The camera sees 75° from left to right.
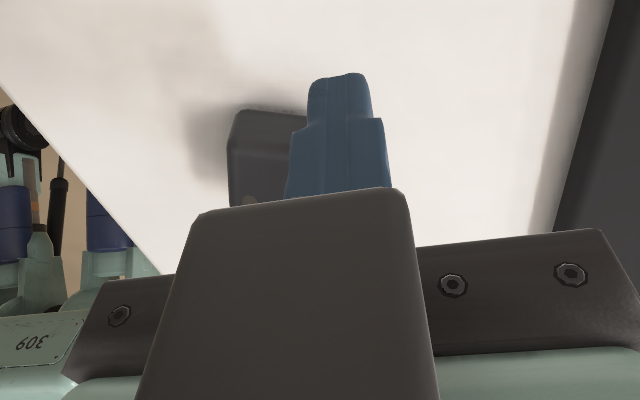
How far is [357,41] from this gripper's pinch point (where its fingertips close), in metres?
0.073

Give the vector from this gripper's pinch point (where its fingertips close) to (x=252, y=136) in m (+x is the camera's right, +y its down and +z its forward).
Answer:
(-0.044, 0.001, 0.063)

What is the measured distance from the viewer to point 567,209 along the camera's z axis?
0.270 metres

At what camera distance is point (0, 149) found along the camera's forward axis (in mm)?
670

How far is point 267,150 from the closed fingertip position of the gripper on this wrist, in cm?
7.2

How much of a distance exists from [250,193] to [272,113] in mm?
47

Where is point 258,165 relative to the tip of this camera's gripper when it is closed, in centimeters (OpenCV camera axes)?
(-4.2, 1.6, 6.7)

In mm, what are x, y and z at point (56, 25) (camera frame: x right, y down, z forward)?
(-133, -88, 209)

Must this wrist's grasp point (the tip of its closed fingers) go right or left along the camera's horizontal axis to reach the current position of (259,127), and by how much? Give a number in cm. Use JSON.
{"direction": "left", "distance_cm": 4.1}

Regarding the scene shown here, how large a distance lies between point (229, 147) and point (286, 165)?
0.102ft

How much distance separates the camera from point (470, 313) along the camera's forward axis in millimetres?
64

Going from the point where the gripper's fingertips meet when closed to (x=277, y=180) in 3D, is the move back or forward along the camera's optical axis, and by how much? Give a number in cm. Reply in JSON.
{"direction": "forward", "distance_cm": 7.5}

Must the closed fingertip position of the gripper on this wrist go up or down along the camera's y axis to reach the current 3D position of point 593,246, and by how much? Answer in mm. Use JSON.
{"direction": "down", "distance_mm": 42}

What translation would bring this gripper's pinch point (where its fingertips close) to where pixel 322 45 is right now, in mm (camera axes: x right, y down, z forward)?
(-7, -45, 58)

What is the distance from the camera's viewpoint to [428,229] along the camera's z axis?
31.2 centimetres

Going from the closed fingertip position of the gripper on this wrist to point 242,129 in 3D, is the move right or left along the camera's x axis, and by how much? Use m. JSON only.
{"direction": "left", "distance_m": 0.050}

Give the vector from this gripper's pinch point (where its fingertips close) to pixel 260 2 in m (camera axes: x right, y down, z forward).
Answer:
(-0.037, -0.060, 0.044)

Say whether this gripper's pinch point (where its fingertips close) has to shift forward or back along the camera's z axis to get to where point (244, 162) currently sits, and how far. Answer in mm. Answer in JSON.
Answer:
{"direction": "forward", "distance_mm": 66}

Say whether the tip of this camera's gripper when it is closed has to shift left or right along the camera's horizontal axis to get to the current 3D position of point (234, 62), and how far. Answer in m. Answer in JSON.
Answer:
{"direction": "left", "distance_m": 0.054}

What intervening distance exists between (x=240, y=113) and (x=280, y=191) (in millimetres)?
49
